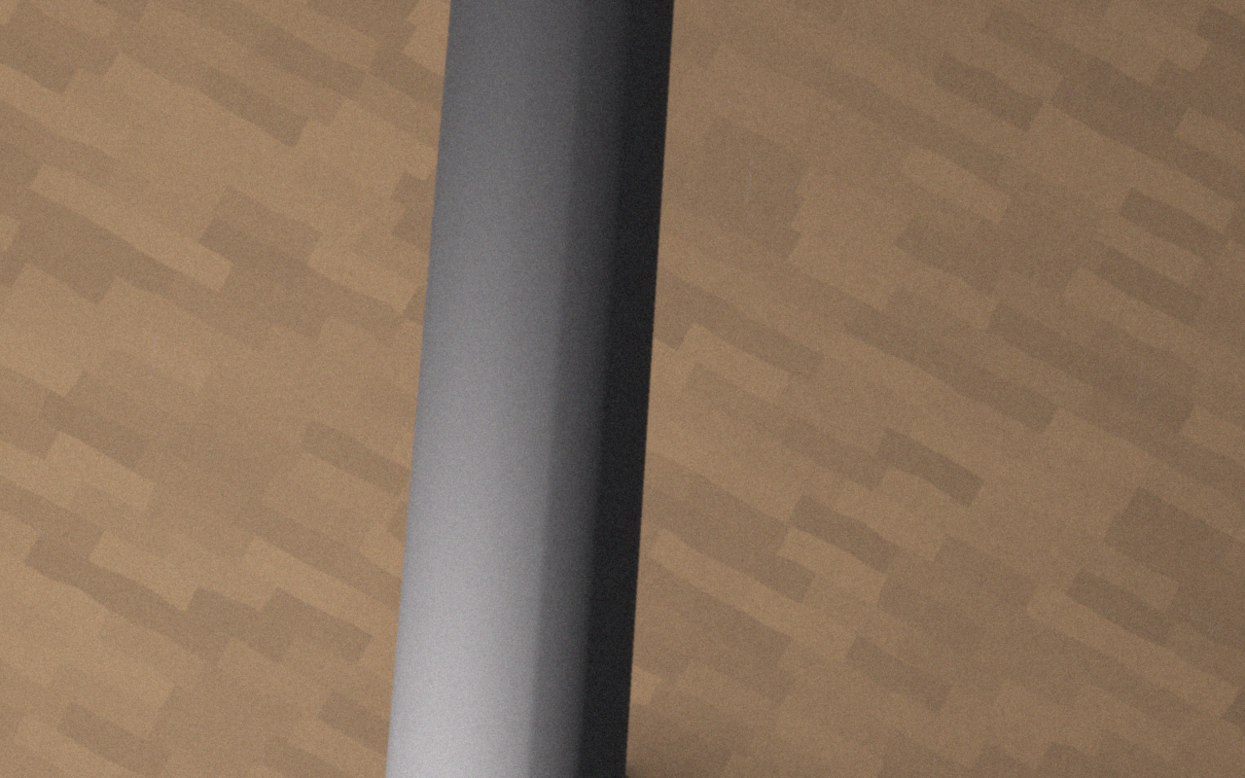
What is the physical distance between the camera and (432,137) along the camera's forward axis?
133.0 cm

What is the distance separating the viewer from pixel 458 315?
0.772 meters

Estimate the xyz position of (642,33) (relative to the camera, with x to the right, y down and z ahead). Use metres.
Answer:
(0.005, -0.088, 0.796)

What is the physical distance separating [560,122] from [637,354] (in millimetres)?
59

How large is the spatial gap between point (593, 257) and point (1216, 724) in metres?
0.624

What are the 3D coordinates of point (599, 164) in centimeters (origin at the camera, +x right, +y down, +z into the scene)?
(-0.6, -5.4, 78.0)

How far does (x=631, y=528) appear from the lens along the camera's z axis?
0.770 meters

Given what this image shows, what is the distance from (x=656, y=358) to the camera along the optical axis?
132.6cm

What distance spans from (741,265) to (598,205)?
1.817ft

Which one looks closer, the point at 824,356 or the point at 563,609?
the point at 563,609

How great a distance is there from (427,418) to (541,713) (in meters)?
0.080

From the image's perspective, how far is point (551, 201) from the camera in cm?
77.4

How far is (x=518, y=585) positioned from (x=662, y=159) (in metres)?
0.123

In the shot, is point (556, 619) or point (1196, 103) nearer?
point (556, 619)

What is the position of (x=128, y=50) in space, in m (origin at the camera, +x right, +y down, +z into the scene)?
(-0.205, -0.140, 1.332)

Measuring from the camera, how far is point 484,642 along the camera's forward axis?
743 mm

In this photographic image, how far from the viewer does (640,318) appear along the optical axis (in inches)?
30.74

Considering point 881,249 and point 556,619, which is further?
point 881,249

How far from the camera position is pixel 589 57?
0.785m

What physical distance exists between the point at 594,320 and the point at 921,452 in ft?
1.876

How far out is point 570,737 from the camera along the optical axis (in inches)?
29.19
